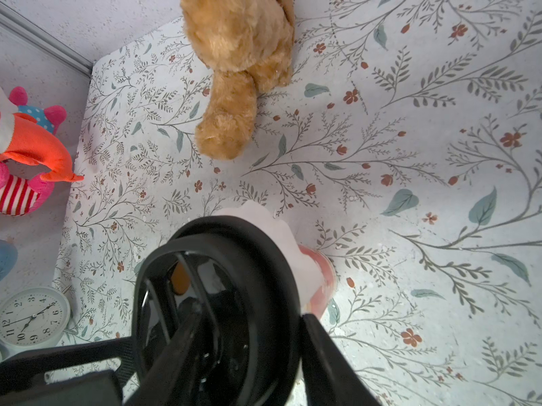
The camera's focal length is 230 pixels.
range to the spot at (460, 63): 0.24 m.
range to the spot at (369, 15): 0.28 m.
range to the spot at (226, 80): 0.26 m.
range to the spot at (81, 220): 0.46 m.
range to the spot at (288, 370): 0.09 m.
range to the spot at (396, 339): 0.22 m.
